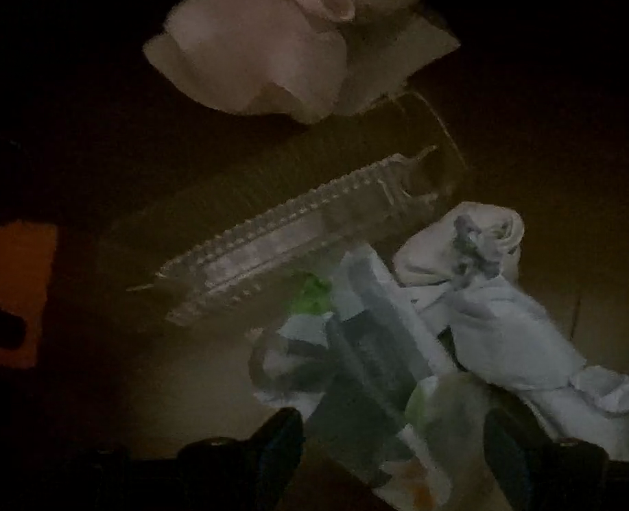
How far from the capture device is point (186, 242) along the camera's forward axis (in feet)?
0.823

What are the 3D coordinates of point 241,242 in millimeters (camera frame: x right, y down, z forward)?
(-35, -6, 244)

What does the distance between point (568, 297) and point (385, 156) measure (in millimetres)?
108

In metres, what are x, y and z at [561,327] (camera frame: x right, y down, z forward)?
(0.107, 0.031, 0.204)

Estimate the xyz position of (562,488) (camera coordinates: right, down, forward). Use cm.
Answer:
(4.1, 3.9, 7.3)

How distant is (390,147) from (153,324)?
0.468 ft

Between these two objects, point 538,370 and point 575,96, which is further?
point 575,96

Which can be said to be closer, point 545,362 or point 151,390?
point 545,362

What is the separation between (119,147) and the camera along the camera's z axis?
0.279m

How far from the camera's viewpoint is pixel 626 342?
197 mm

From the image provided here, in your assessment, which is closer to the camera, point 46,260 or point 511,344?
point 511,344

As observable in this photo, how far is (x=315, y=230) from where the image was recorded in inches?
9.35

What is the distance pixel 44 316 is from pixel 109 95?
13.8cm

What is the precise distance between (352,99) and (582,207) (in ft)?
0.409

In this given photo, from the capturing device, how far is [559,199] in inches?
8.71

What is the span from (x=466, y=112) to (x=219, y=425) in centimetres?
19.0

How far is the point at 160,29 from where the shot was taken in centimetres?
30.3

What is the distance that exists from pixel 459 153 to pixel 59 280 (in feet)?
0.724

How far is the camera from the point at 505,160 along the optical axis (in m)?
0.232

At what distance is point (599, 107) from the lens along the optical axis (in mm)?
230

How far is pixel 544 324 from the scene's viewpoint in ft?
0.570
